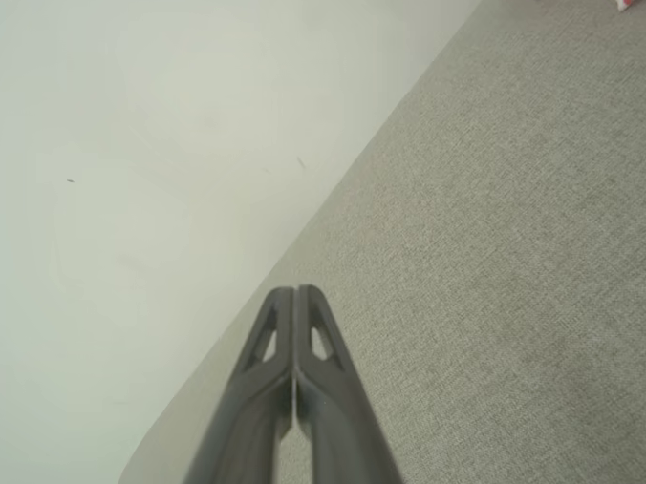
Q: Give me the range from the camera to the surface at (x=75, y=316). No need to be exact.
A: 71 centimetres
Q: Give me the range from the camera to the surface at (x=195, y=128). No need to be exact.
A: 60 centimetres
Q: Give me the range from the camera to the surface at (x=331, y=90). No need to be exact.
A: 59 centimetres
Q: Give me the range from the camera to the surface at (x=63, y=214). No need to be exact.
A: 64 centimetres
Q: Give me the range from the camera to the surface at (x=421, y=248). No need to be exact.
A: 32 centimetres
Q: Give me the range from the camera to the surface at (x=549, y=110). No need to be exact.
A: 28 centimetres
